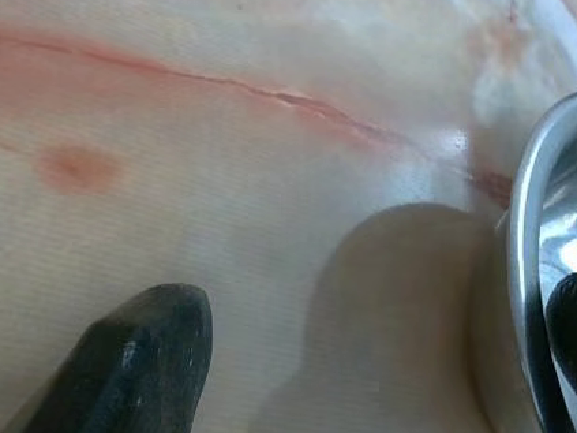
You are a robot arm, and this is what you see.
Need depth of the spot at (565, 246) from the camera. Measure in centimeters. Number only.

15.9

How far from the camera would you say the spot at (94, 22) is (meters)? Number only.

0.124

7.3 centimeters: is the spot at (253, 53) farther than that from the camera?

yep

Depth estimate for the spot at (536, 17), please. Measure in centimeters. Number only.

21.1

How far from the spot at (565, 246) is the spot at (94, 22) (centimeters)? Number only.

13.9

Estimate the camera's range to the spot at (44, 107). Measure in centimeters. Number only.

11.2

